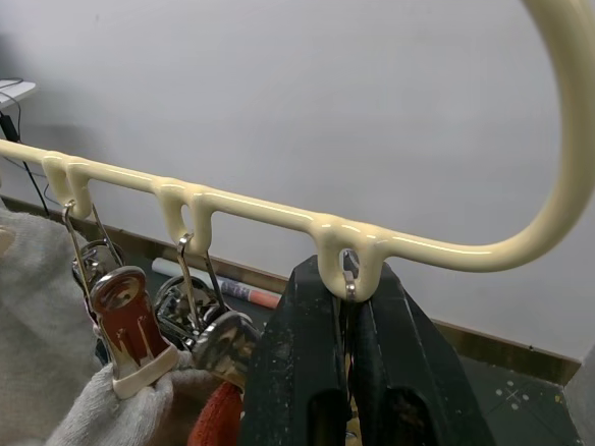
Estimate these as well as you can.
<question>Which object, the spot at pixel (230, 398) or the metal clip at (350, 284), has more distance to the camera?</question>
<answer>The spot at pixel (230, 398), I'd say.</answer>
<question>How far back from the lens is the spot at pixel (162, 363)? Give it in m. Roughly is fine.</question>
<answer>About 0.10 m from the camera.</answer>
<question>The spot at pixel (11, 94) vs the spot at pixel (353, 325): is the first one farther from the camera? Reply YES or NO.</question>
<answer>YES</answer>
